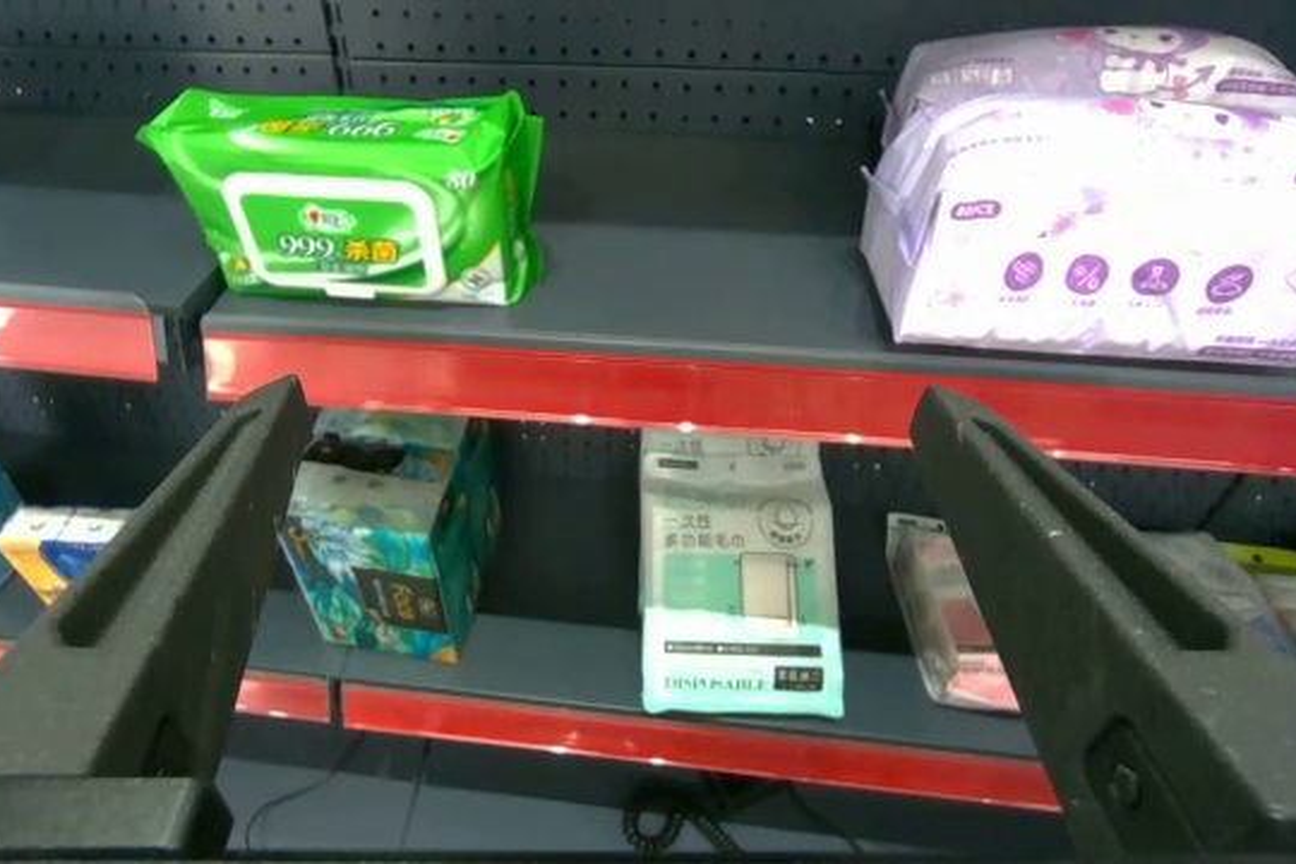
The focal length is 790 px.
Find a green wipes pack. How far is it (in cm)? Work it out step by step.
Position in the image: (344, 193)
Edges: (183, 195), (533, 198)
Size in pixels = √((533 − 183)² + (198 − 195)²) = 350 px
Actual size ≈ 18.6 cm
Distance from the camera = focal length × actual size / size in pixels = 790 × 18.6 / 350 = 42.0 cm
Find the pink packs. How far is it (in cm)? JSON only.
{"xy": [1098, 205], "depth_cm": 36.5}
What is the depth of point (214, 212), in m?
0.419
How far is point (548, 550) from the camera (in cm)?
81.2
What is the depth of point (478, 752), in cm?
100.1
